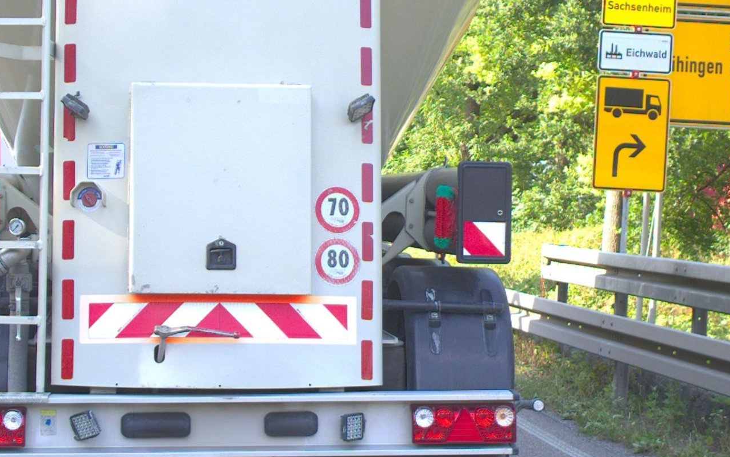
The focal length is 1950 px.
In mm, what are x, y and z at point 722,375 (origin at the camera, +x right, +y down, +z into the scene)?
(2113, 862, 11611)

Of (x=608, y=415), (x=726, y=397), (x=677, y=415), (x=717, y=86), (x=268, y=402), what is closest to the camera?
(x=268, y=402)

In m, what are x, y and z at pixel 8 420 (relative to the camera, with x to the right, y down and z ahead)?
(-1.42, 0.76, 7.69)

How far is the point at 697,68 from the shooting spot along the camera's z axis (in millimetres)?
17652

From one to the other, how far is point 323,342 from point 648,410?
6.12 m

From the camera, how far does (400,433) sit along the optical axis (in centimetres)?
787

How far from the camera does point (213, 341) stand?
25.5 ft

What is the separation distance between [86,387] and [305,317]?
925 mm

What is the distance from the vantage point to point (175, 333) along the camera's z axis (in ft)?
25.4

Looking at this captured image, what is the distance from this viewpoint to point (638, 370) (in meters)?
13.7

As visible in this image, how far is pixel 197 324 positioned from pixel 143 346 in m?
0.23

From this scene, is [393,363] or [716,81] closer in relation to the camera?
[393,363]

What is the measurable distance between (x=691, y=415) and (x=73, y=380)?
581cm

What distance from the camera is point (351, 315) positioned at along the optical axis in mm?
7881

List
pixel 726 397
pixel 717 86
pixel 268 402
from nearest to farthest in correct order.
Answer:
pixel 268 402
pixel 726 397
pixel 717 86

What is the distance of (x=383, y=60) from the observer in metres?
8.04

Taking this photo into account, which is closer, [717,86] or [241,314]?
[241,314]

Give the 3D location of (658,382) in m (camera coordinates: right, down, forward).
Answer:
(2.07, 1.08, 13.83)

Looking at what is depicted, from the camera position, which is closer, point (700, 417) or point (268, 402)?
point (268, 402)

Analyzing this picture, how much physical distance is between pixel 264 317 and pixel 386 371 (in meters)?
0.55

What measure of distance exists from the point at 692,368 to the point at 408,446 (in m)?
4.65

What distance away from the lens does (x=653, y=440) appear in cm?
1206

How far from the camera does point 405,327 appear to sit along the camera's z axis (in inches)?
357
